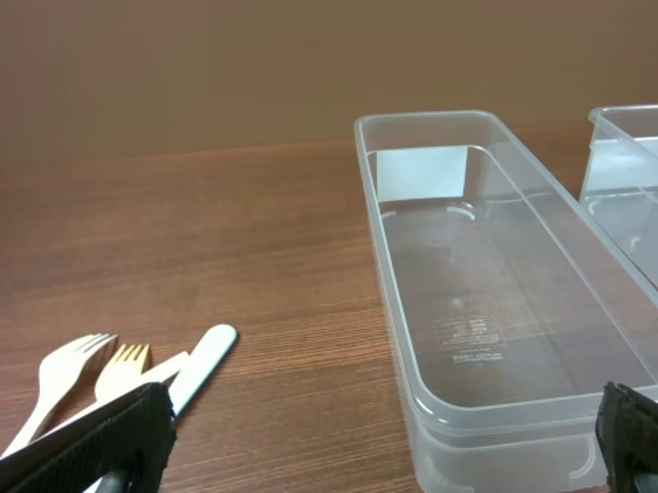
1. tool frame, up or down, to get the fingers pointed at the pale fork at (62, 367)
down
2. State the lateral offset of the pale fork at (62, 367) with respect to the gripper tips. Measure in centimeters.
left by 21.0cm
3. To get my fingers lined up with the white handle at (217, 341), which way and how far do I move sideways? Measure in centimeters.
left by 11.9cm
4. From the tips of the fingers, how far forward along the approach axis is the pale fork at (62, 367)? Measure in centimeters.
15.1cm
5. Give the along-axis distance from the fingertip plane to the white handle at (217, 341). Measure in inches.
7.1in
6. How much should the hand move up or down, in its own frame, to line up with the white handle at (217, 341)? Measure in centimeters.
down by 12.5cm
